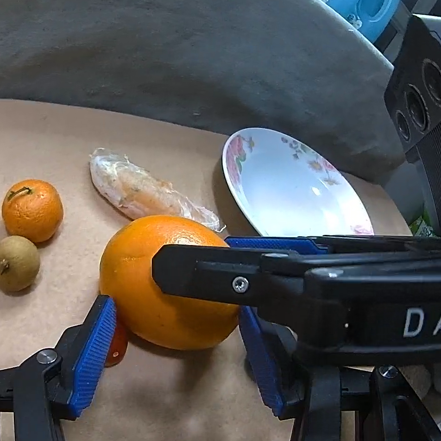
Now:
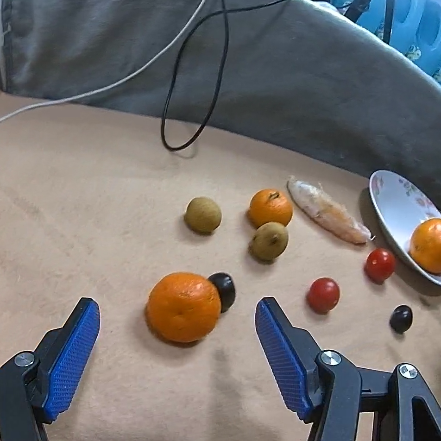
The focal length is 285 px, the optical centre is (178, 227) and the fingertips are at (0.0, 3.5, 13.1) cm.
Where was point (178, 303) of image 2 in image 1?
out of view
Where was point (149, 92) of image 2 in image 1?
out of view
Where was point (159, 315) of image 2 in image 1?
out of view
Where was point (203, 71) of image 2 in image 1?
out of view
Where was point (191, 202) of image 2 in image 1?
out of view
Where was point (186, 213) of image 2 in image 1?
out of view
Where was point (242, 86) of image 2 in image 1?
[36, 40]
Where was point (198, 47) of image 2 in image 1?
out of view
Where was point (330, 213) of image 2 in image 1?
[139, 201]
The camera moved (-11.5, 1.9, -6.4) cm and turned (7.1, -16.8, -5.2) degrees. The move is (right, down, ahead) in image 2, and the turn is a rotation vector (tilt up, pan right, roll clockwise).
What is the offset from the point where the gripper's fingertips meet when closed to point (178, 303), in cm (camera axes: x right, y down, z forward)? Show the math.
Match in image 1: out of view, so can't triangulate
Depth ~ 14.3 cm
Right of the camera = (x - centre x) * depth / focal length = (178 - 178) * 14.3 / 285 = 0.0 cm
Down from the camera = (y - centre y) * depth / focal length = (303 - 227) * 14.3 / 285 = 3.8 cm
Offset = (right, down, depth) - fingertips = (0.0, 3.8, 14.3) - (0.0, 3.5, 13.1) = (0.0, 0.3, 1.2) cm
Between the fingers? maybe
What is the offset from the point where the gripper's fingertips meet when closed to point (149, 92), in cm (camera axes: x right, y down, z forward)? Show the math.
Match in image 1: out of view, so can't triangulate
Depth ~ 29.7 cm
Right of the camera ~ -3.3 cm
Down from the camera ~ -15.3 cm
Offset = (right, down, depth) - fingertips = (-3.3, -15.3, 29.7) - (0.0, 3.5, 13.1) = (-3.3, -18.8, 16.6) cm
Between the fingers? no
